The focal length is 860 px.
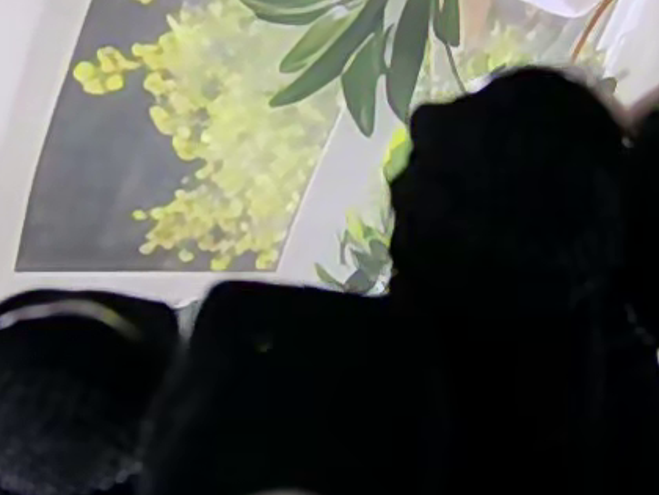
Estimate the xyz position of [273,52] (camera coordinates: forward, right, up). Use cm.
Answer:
(48.0, -3.1, 11.1)

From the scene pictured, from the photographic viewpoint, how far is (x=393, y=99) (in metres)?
0.55

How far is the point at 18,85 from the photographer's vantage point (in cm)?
39.6

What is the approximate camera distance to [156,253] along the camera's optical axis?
0.49 m

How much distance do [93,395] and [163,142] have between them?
15.67 inches

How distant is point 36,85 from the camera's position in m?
0.40

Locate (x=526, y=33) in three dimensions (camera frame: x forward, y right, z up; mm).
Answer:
(607, 144, 156)

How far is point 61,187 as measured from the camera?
0.43 m

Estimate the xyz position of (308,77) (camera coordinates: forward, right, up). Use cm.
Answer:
(50.3, -1.2, 10.1)

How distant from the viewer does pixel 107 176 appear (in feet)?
1.47

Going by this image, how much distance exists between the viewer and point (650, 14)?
0.69 metres

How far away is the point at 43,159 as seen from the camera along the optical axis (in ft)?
1.38

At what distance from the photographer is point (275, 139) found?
509 mm
